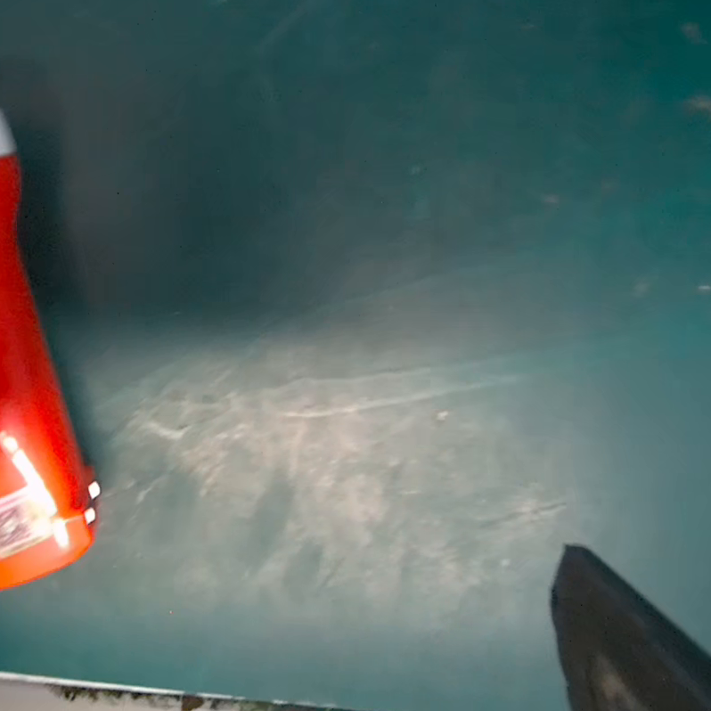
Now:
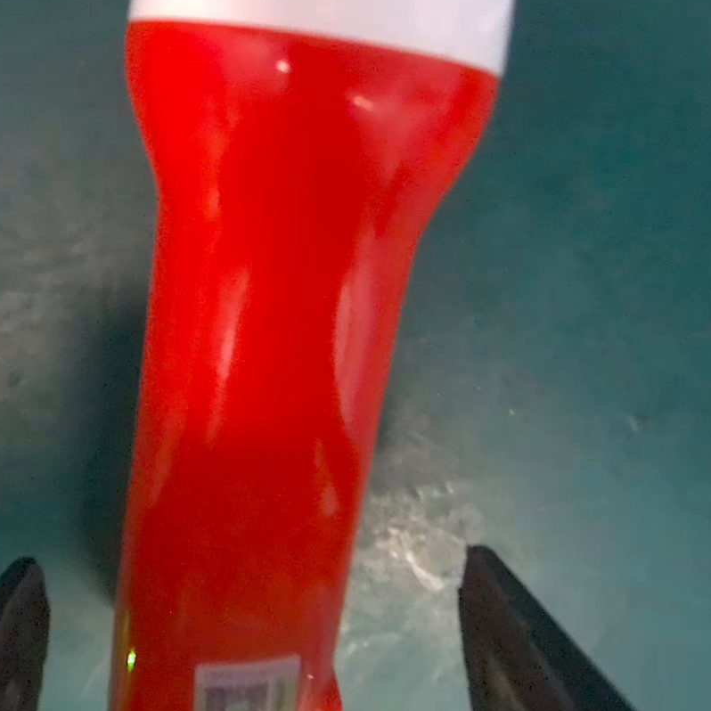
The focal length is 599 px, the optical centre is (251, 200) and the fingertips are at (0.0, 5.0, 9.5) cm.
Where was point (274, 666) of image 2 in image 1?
[19, 494]
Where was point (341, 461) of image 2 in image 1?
[11, 355]
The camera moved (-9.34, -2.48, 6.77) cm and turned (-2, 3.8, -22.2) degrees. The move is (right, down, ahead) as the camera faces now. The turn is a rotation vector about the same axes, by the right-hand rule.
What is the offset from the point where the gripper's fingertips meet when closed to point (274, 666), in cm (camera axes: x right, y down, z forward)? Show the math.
Match in image 1: (19, 494)
Lens distortion: small
Without the rotation = (19, 494) rotated by (2, -3.8, 22.2) degrees = (-117, 360)
Parallax in x = -117 − 274 = -391 px
Pixels from centre = -117 − 251 = -368 px
Depth = (focal length × move right − pixels from centre × move ahead) ÷ parallax = (599 × (-9.34) − (-368) × 6.77) ÷ (-391) = (-5594.66 − (-2491.36)) ÷ (-391) = -3103.3 ÷ (-391) = 7.9 cm
Right of the camera ≈ 0.3 cm
Down from the camera ≈ 5.8 cm
From the fingertips = (right, down, depth) − fingertips = (0.3, 5.8, 7.9) − (0.0, 5.0, 9.5) = (0.3, 0.8, -1.6) cm
If I closed now, would that point be between the fingertips? yes
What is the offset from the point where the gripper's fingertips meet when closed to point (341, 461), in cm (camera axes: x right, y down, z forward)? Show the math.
Match in image 1: (11, 355)
Lens distortion: small
Without the rotation = (11, 355) rotated by (2, -3.8, 22.2) degrees = (-72, 226)
Parallax in x = -72 − 341 = -413 px
Pixels from centre = -72 − 251 = -323 px
Depth = (focal length × move right − pixels from centre × move ahead) ÷ parallax = (599 × (-9.34) − (-323) × 6.77) ÷ (-413) = (-5594.66 − (-2186.71)) ÷ (-413) = -3407.95 ÷ (-413) = 8.3 cm
Right of the camera ≈ 1.2 cm
Down from the camera ≈ 3.3 cm
From the fingertips = (right, down, depth) − fingertips = (1.2, 3.3, 8.3) − (0.0, 5.0, 9.5) = (1.2, -1.7, -1.2) cm
If I closed now, would that point be between the fingertips? no
